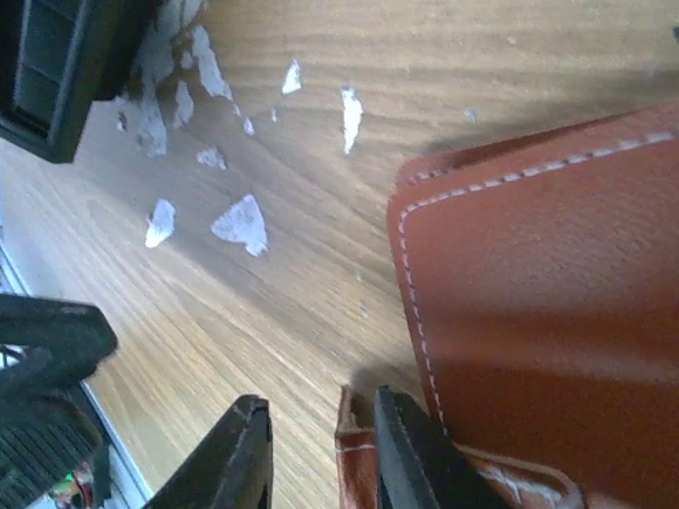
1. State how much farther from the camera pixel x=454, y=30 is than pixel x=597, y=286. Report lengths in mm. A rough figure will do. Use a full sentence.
From the viewpoint, pixel x=454, y=30 is farther than pixel x=597, y=286 by approximately 21mm.
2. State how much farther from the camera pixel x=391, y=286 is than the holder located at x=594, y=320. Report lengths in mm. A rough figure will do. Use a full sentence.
From the viewpoint, pixel x=391, y=286 is farther than the holder located at x=594, y=320 by approximately 42mm.
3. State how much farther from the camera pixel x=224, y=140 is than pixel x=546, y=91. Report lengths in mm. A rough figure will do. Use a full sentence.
From the viewpoint, pixel x=224, y=140 is farther than pixel x=546, y=91 by approximately 81mm.
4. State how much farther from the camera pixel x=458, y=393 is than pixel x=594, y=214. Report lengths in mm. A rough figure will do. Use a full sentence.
From the viewpoint, pixel x=458, y=393 is farther than pixel x=594, y=214 by approximately 27mm.
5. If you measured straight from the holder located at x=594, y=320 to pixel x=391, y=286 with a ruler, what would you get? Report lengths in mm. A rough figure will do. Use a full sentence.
The Euclidean distance from the holder located at x=594, y=320 to pixel x=391, y=286 measures 49mm.
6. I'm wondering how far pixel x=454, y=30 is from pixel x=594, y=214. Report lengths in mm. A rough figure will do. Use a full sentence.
Pixel x=594, y=214 and pixel x=454, y=30 sit about 44mm from each other.
